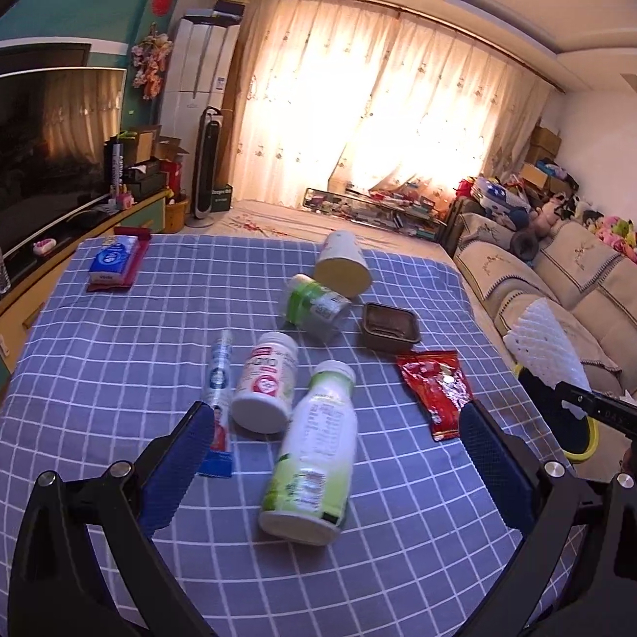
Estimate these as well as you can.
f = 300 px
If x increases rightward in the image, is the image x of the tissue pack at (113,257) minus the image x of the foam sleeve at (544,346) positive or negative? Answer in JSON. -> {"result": "negative"}
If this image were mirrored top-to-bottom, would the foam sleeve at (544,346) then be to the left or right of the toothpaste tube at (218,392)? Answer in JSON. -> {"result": "right"}
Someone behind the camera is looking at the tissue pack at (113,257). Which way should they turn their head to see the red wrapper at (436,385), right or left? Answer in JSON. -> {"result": "right"}
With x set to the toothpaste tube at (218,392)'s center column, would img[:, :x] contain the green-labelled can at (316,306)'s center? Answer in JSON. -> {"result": "no"}
